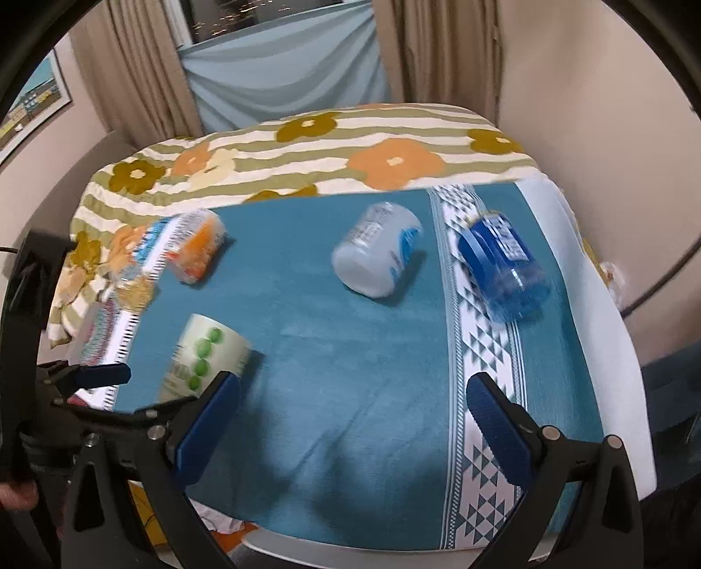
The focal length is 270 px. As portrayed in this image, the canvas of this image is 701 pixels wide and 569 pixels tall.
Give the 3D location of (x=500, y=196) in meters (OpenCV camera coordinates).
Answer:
(0.210, -0.145, 0.320)

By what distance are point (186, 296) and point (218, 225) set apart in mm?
102

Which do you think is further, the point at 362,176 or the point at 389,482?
the point at 362,176

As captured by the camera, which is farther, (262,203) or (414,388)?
(262,203)

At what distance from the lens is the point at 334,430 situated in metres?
0.20

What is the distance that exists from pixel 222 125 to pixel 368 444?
1773mm

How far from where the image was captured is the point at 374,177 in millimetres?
681

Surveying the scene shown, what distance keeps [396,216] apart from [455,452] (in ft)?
0.68

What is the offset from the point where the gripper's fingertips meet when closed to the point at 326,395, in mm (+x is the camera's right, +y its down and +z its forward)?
(-22, 44, 86)

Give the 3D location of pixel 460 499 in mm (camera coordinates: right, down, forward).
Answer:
(84, 154, 151)

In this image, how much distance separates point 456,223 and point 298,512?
339 millimetres

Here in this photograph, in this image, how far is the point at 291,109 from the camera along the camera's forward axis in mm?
1226

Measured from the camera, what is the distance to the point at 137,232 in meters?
0.78

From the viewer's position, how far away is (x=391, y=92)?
1078 mm

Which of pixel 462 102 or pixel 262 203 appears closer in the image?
pixel 262 203

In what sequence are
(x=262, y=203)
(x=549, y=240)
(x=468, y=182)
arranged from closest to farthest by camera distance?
(x=549, y=240) < (x=262, y=203) < (x=468, y=182)

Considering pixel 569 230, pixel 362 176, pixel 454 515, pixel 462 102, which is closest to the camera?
pixel 454 515

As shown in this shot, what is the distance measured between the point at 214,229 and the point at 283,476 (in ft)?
0.95

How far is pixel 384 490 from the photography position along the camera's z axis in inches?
6.54

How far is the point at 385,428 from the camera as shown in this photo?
19.4 centimetres

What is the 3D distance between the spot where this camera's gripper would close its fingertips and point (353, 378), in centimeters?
9.6

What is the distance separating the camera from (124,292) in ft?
0.87

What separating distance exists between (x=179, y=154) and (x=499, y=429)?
156.4 centimetres

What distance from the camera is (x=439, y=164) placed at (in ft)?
2.21

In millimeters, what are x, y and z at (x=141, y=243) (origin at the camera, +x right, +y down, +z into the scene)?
(-403, -107, 393)

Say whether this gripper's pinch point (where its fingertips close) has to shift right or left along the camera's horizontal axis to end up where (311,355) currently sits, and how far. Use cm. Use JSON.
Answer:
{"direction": "left", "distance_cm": 3.7}

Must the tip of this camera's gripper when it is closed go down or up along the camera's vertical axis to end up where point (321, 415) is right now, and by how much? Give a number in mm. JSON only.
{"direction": "down", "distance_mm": 59}
